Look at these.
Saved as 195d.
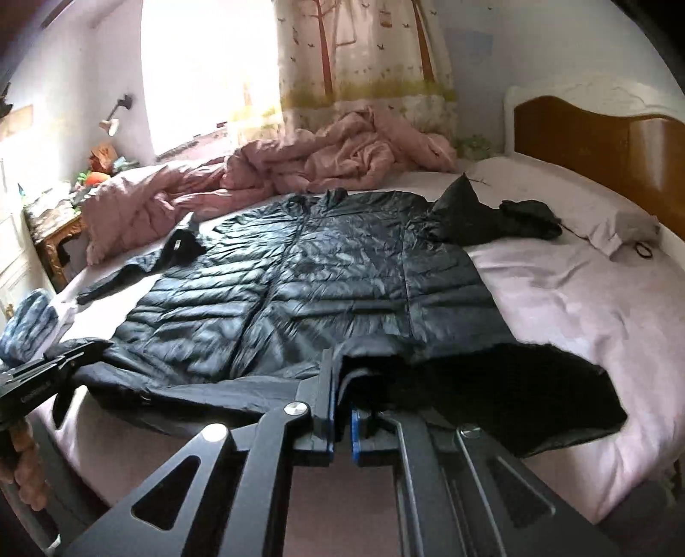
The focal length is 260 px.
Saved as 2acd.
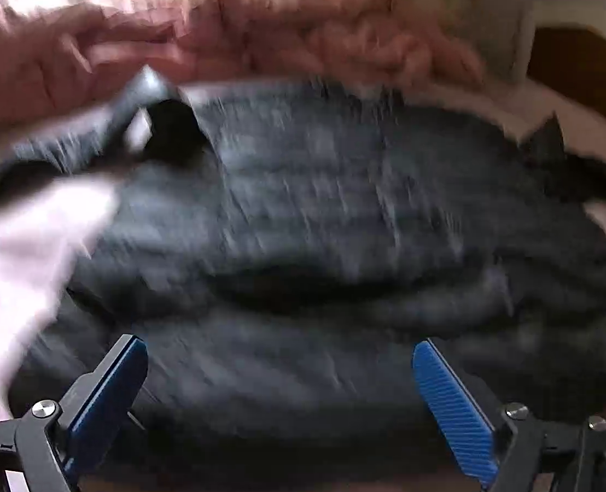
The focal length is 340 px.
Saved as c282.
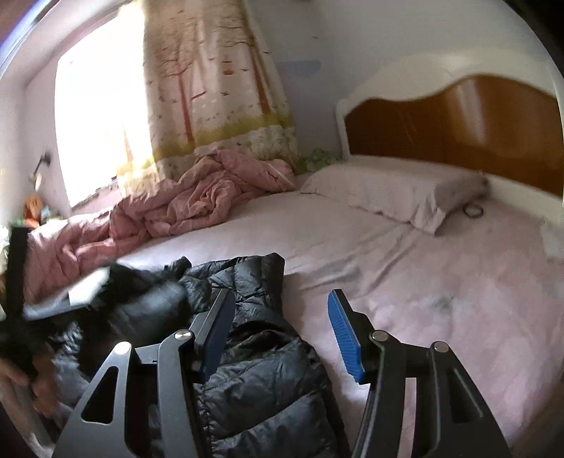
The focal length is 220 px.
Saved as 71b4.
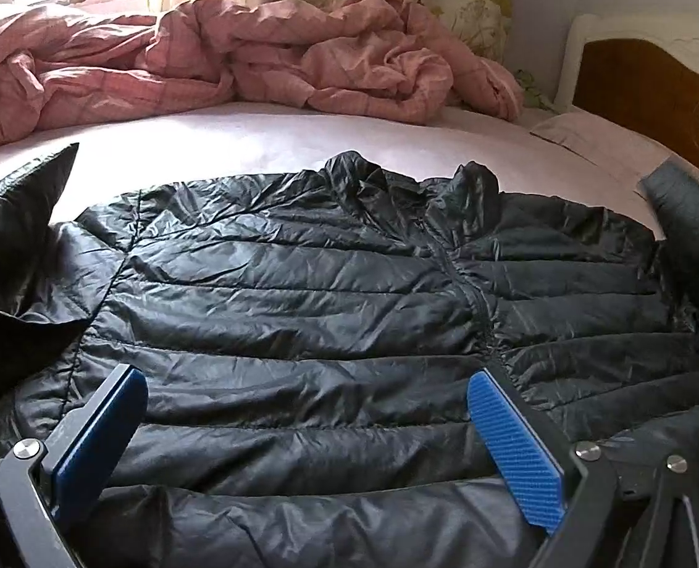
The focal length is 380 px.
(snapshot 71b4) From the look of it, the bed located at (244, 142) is 17.3 inches from the camera.
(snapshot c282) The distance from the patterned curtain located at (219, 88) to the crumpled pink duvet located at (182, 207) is 30.1 inches.
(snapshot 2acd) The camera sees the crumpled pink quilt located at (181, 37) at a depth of 22.7 inches.
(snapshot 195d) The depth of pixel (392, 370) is 3.8 inches.
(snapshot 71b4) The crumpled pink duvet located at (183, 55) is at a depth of 21.0 inches.
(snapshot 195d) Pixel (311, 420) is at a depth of 3.1 inches.
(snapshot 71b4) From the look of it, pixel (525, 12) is 40.4 inches from the camera.
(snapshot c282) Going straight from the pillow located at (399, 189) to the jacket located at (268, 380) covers 19.5 inches.
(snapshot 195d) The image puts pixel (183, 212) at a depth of 29.2 inches.
